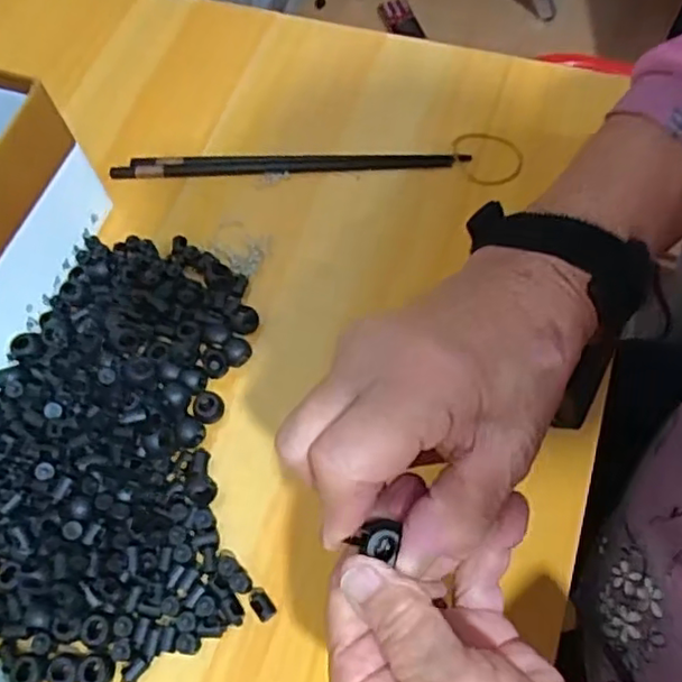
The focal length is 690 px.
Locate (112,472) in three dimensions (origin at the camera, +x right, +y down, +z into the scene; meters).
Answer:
(-0.123, 0.071, 0.371)

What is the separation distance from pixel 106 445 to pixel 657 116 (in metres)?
0.315

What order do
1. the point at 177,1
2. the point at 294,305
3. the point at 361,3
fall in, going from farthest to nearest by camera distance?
the point at 361,3
the point at 177,1
the point at 294,305

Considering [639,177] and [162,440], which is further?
[162,440]

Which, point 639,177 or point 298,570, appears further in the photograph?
point 298,570

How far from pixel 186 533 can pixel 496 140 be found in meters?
0.332

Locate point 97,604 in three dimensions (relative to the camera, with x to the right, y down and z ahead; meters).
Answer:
(-0.124, 0.133, 0.348)

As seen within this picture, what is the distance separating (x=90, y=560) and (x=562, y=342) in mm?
258

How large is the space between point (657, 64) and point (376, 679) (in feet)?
0.921

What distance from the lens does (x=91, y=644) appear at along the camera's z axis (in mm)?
343

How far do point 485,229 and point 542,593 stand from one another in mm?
189

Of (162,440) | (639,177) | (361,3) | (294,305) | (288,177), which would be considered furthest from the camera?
(361,3)

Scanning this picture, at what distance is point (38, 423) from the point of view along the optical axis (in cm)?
37.8

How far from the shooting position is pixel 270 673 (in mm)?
336

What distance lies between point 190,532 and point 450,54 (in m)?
0.391

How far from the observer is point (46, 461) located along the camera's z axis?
1.195 feet

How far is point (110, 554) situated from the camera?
13.87 inches

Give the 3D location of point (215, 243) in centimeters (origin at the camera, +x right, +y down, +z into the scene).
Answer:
(-8.2, -6.4, 45.1)

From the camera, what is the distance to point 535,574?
355 mm

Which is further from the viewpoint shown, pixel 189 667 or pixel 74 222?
pixel 74 222

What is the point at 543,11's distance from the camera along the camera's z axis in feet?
3.980

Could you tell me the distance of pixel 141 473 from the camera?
0.372 metres

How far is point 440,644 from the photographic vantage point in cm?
22.2
